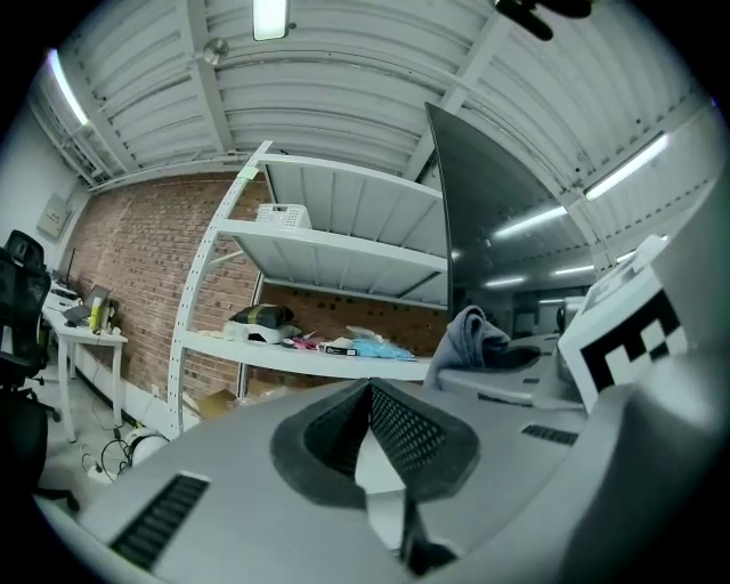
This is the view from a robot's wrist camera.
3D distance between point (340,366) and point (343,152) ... 77.0 in.
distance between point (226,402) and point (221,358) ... 23.9 in.
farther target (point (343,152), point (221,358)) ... Point (343,152).
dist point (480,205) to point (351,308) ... 41.0 in.
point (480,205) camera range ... 9.5 in.
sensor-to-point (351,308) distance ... 47.6 in.
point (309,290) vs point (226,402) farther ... Point (309,290).
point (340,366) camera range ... 19.4 in.
